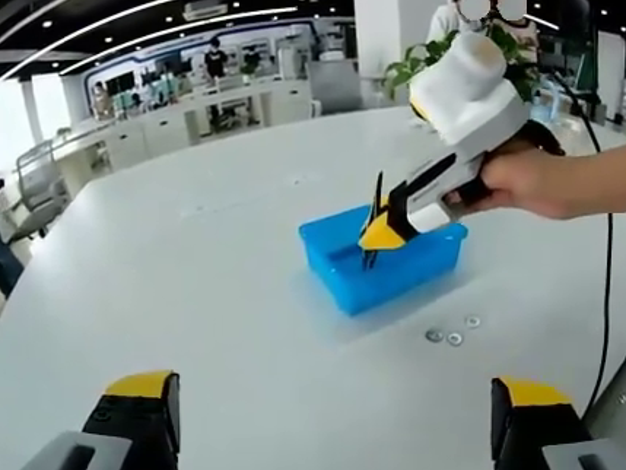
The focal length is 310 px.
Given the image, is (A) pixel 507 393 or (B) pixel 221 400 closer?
(A) pixel 507 393

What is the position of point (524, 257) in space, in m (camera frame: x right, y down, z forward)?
(0.283, 0.032, 0.343)

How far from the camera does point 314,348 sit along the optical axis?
28.7 centimetres

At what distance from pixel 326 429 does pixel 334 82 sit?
2748mm

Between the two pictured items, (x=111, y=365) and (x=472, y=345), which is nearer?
(x=472, y=345)

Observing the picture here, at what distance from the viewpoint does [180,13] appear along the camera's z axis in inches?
155.88

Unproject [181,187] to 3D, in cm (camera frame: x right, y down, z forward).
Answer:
(-32.0, -11.2, 69.3)

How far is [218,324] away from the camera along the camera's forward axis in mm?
325

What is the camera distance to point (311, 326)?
1.019ft

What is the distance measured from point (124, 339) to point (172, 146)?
7.881 feet

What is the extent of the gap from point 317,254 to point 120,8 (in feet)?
17.63

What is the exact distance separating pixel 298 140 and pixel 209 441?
2.678 ft

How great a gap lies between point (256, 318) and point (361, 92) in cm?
277.5

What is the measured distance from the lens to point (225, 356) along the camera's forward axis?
0.29 metres

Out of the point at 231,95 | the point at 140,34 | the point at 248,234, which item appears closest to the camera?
the point at 248,234

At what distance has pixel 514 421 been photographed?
0.06 m

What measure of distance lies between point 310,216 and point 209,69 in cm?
517.2

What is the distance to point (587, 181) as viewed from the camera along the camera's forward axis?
0.494 ft

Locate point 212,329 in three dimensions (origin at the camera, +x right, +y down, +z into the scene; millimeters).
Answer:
(-113, 105, 320)

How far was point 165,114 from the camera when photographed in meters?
2.21

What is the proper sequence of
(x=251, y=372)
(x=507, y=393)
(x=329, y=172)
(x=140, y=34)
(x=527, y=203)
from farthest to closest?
(x=140, y=34)
(x=329, y=172)
(x=251, y=372)
(x=527, y=203)
(x=507, y=393)

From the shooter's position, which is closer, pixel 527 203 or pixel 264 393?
pixel 527 203

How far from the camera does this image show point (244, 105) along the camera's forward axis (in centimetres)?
433.5
